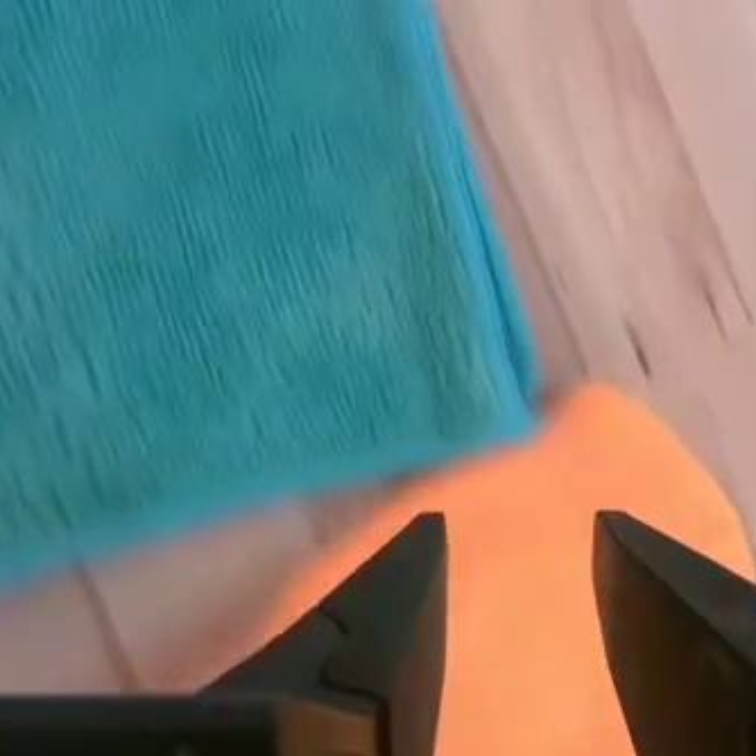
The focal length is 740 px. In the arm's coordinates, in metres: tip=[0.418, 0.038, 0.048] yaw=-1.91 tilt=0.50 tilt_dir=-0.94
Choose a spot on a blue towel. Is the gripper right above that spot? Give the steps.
Blue towel: pixel (121, 302)
Going straight down, the gripper lands at: (410, 504)
Error right in the picture ≈ -0.062 m
Error up in the picture ≈ 0.043 m
Picture right, in the arm's axes = (cos(yaw), sin(yaw)) = (cos(-1.91), sin(-1.91)) = (-0.333, -0.943)
Picture up, in the arm's axes = (-sin(yaw), cos(yaw)) = (0.943, -0.333)
Move = error right · picture right + error up · picture up = -0.062 · (-0.333, -0.943) + 0.043 · (0.943, -0.333) = (0.061, 0.044) m
Goal = tip + move = (0.418, 0.038) + (0.061, 0.044) = (0.479, 0.082) m
Length of the move = √(0.061² + 0.044²) = 0.075 m
Lined up (within 0.02 m)? 0.075 ≥ 0.02, so no
